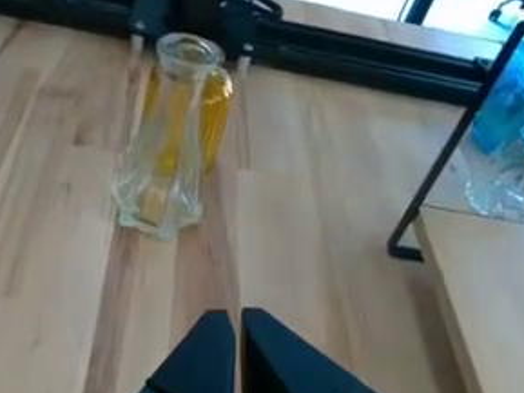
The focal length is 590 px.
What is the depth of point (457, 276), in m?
0.370
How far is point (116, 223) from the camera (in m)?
0.410
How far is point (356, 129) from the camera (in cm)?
55.3
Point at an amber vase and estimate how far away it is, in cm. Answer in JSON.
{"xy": [187, 116], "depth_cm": 36.4}
